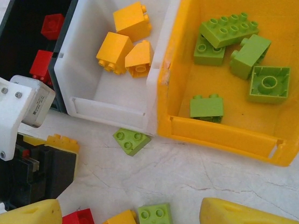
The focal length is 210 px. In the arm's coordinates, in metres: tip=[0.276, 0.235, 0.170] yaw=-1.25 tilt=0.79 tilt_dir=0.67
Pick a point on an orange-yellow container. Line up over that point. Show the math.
Orange-yellow container: at (221, 137)
Where the gripper would land: (176, 197)
Offset right in the image: about 0.050 m
Offset up in the image: about 0.054 m
Image right, in the arm's axes = (cos(yaw), sin(yaw)) = (cos(-1.25), sin(-1.25)) = (0.315, -0.949)
Image up, in the arm's axes = (-sin(yaw), cos(yaw)) = (0.949, 0.315)
Move = offset right * image right + offset up * image up = 0.050 * (0.315, -0.949) + 0.054 * (0.949, 0.315) = (0.067, -0.030) m
New position = tip + move = (0.276, 0.235) + (0.067, -0.030) = (0.343, 0.205) m
Distance to move = sqrt(0.067^2 + (-0.030)^2) = 0.073 m
Already lined up (within 0.02 m)? 0.073 >= 0.02, so no
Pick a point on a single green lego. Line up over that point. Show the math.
Single green lego: at (132, 141)
Where the gripper would land: (176, 197)
Offset right in the image: about -0.044 m
Offset up in the image: about 0.063 m
Image right, in the arm's axes = (cos(yaw), sin(yaw)) = (cos(-1.25), sin(-1.25)) = (0.315, -0.949)
Image up, in the arm's axes = (-sin(yaw), cos(yaw)) = (0.949, 0.315)
Move = offset right * image right + offset up * image up = -0.044 * (0.315, -0.949) + 0.063 * (0.949, 0.315) = (0.046, 0.062) m
New position = tip + move = (0.276, 0.235) + (0.046, 0.062) = (0.322, 0.297) m
Distance to move = sqrt(0.046^2 + 0.062^2) = 0.077 m
Already lined up (within 0.02 m)? 0.077 >= 0.02, so no
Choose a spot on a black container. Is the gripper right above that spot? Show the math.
Black container: at (21, 32)
Where the gripper would land: (176, 197)
Offset right in the image: about -0.199 m
Offset up in the image: about 0.234 m
Image right, in the arm's axes = (cos(yaw), sin(yaw)) = (cos(-1.25), sin(-1.25)) = (0.315, -0.949)
Image up, in the arm's axes = (-sin(yaw), cos(yaw)) = (0.949, 0.315)
Move = offset right * image right + offset up * image up = -0.199 * (0.315, -0.949) + 0.234 * (0.949, 0.315) = (0.159, 0.263) m
New position = tip + move = (0.276, 0.235) + (0.159, 0.263) = (0.435, 0.498) m
Distance to move = sqrt(0.159^2 + 0.263^2) = 0.307 m
Lined up (within 0.02 m)? 0.307 >= 0.02, so no
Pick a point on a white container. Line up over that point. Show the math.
White container: at (102, 110)
Where the gripper would land: (176, 197)
Offset right in the image: about -0.072 m
Offset up in the image: about 0.098 m
Image right, in the arm's axes = (cos(yaw), sin(yaw)) = (cos(-1.25), sin(-1.25)) = (0.315, -0.949)
Image up, in the arm's axes = (-sin(yaw), cos(yaw)) = (0.949, 0.315)
Move = offset right * image right + offset up * image up = -0.072 * (0.315, -0.949) + 0.098 * (0.949, 0.315) = (0.070, 0.099) m
New position = tip + move = (0.276, 0.235) + (0.070, 0.099) = (0.346, 0.334) m
Distance to move = sqrt(0.070^2 + 0.099^2) = 0.121 m
Already lined up (within 0.02 m)? 0.121 >= 0.02, so no
